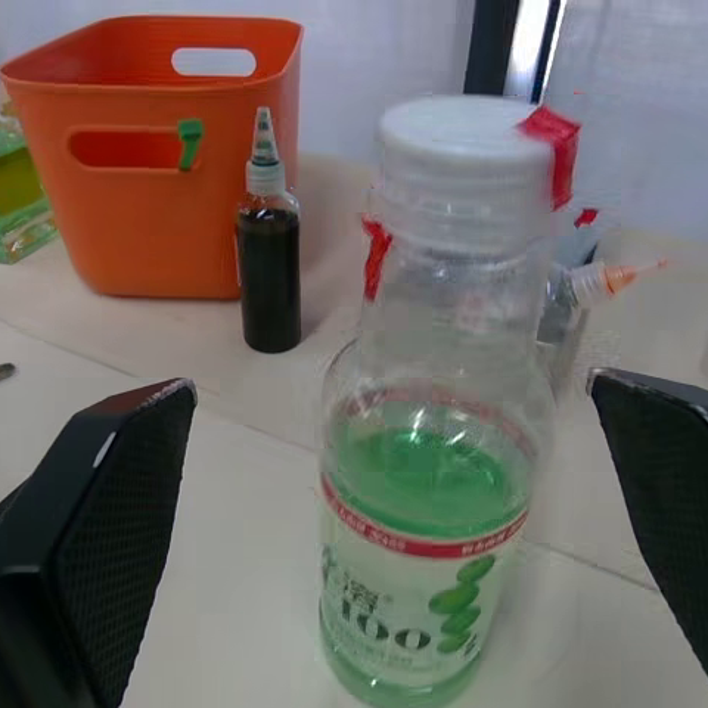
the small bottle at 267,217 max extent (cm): 15
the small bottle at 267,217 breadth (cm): 4
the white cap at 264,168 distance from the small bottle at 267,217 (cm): 3
